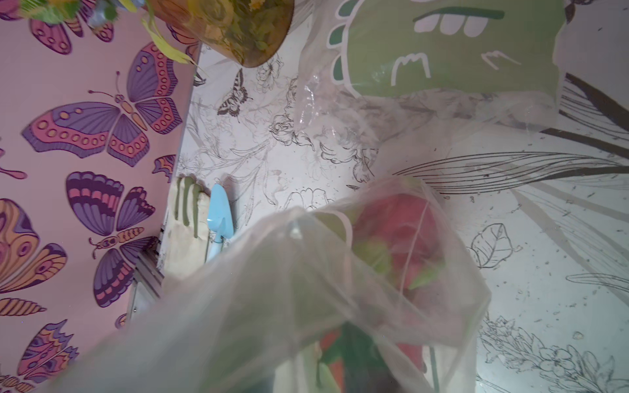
- Ignoring left-right and up-down, how far ahead of the fingers along the gripper's axis is the glove at x=185, y=218 in cm? Use a full sentence.
- In the pointing direction, the distance still to close between the jaws and the glove at x=185, y=218 is 31.1 cm.
- Is the glove at x=185, y=218 located at the right of the gripper, in this picture?
- No.
